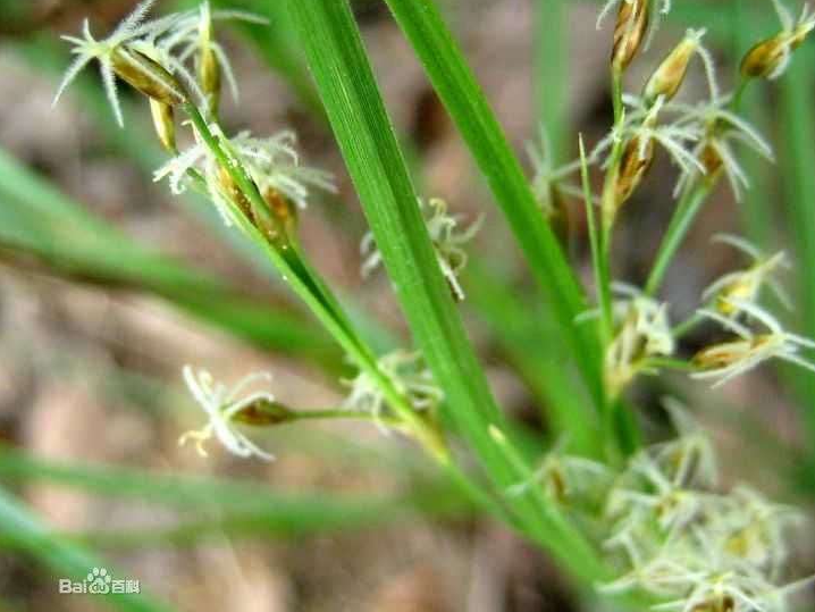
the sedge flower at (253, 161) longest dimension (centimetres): 1.1
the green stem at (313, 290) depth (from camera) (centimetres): 10.3
